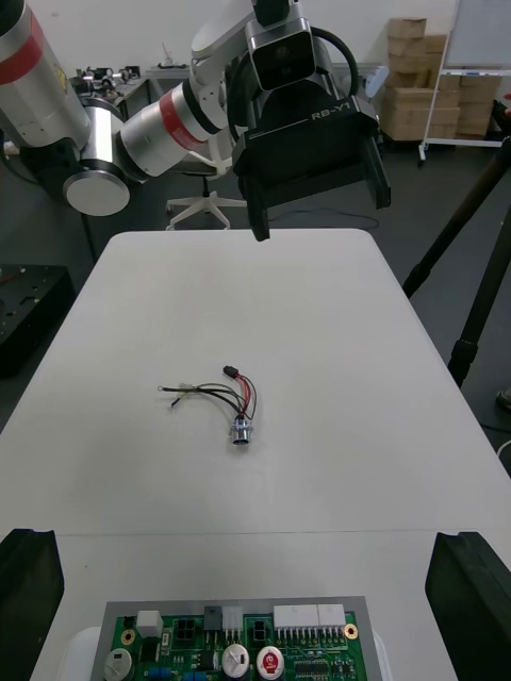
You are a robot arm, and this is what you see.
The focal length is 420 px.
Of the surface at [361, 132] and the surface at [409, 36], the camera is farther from the surface at [409, 36].
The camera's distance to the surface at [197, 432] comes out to 640 millimetres.
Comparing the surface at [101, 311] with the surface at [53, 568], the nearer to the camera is the surface at [53, 568].
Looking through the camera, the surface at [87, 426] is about 652 millimetres away.
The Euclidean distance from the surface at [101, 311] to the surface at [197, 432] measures 412 millimetres.
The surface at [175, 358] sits 777 millimetres from the camera.
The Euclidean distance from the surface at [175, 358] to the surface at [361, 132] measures 540 millimetres.
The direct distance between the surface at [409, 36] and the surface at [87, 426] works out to 4636 millimetres.
